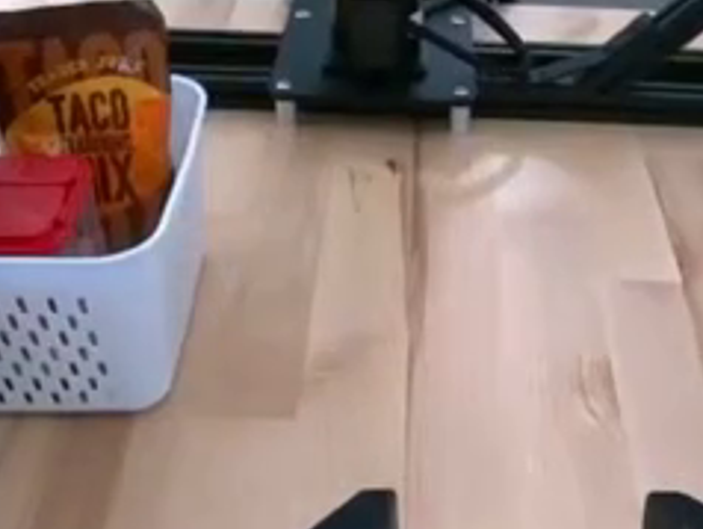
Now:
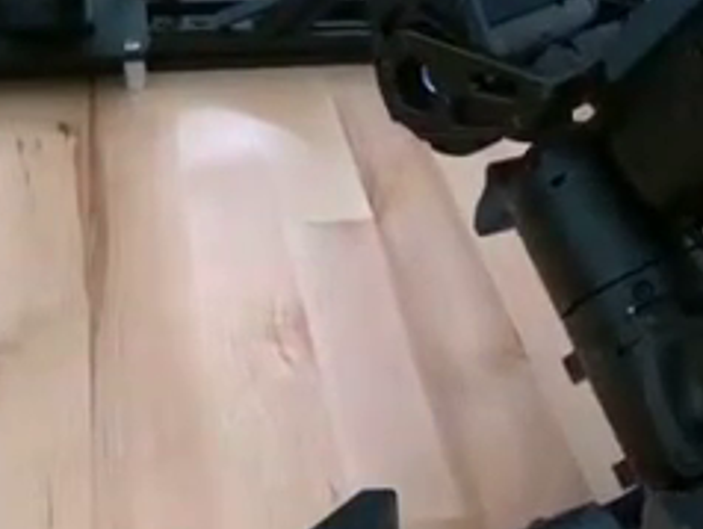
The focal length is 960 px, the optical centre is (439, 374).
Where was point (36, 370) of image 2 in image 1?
[359, 390]
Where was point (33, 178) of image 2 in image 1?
[363, 209]
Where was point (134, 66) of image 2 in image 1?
[460, 111]
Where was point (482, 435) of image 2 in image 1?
out of view
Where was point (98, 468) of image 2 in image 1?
[410, 491]
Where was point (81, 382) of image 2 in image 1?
[398, 407]
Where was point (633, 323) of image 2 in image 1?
moved
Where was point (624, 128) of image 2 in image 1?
moved
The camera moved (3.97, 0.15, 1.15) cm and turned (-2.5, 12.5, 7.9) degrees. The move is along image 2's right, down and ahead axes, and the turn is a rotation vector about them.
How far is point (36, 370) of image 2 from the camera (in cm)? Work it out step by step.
Match in image 1: (359, 390)
Lens distortion: small
Without the rotation = (359, 390) rotated by (2.5, -12.5, -7.9) degrees = (142, 374)
Parallax in x = 142 - 36 = 106 px
Pixels from centre = 142 - 439 = -297 px
Depth = (focal length × move right - pixels from centre × move ahead) / parallax = (960 × 3.97 - (-297) × 1.15) / 106 = (3811.2 - (-341.55)) / 106 = 4152.75 / 106 = 39.2 cm
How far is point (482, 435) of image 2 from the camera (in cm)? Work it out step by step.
Match in image 1: out of view, so can't triangulate
Depth ≈ 39.0 cm
